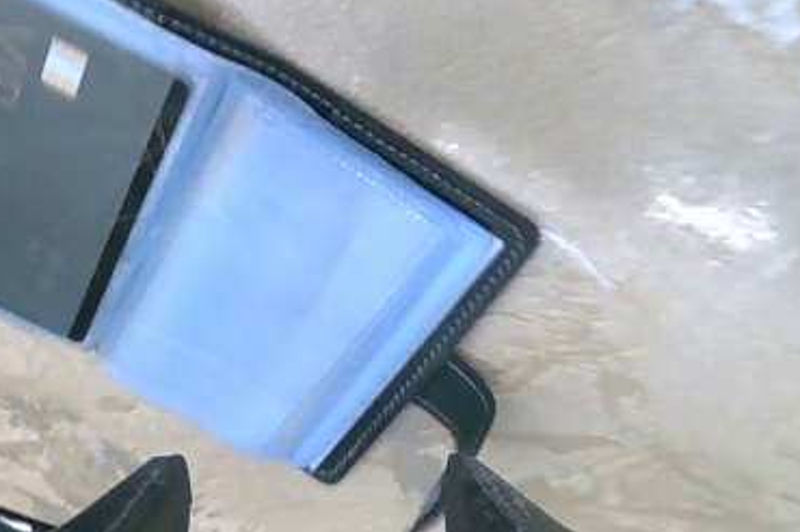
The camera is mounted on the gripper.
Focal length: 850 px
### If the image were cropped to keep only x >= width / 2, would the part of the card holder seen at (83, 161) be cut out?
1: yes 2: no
1

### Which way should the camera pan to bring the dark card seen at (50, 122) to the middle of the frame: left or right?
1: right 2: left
2

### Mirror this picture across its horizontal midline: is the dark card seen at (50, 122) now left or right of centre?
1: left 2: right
1

